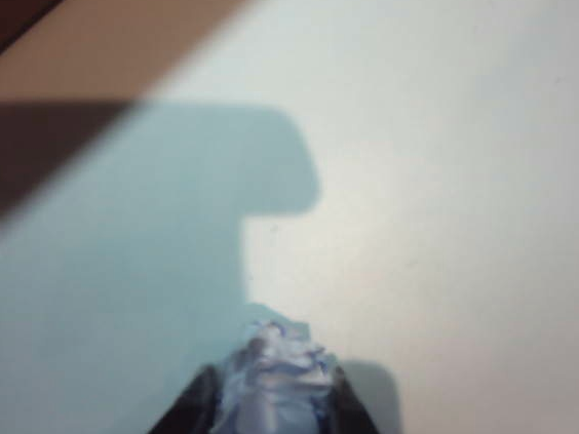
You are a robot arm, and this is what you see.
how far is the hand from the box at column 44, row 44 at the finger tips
90 mm
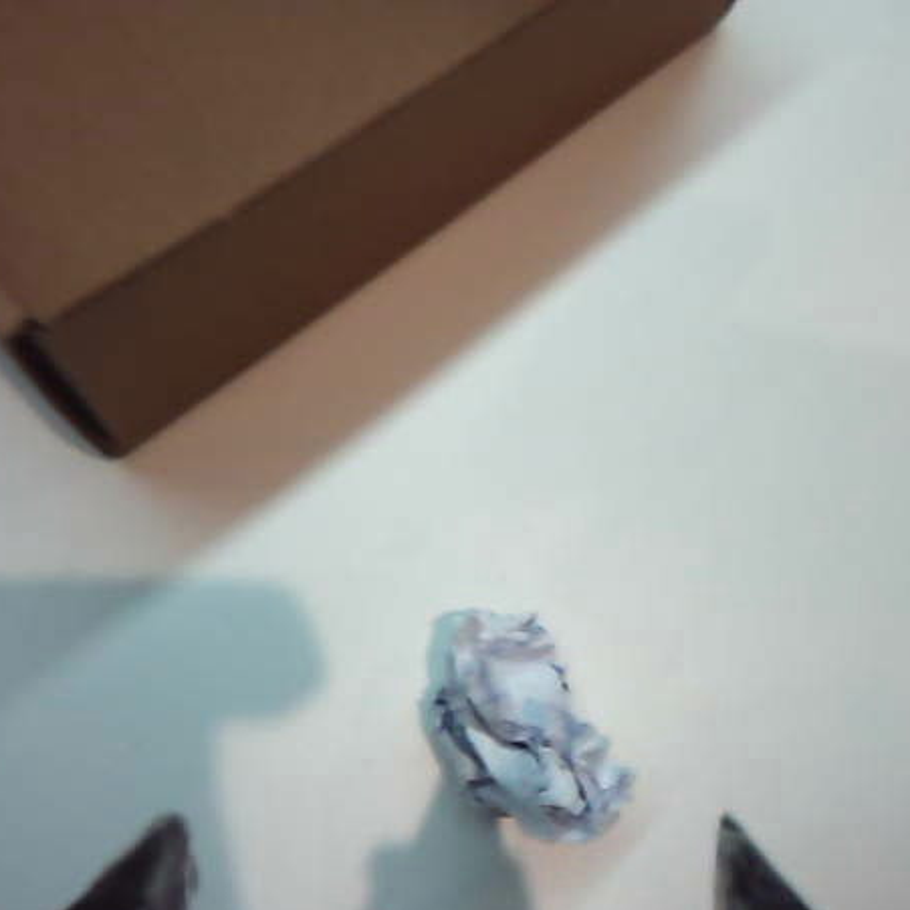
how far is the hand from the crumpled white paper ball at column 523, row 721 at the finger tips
90 mm
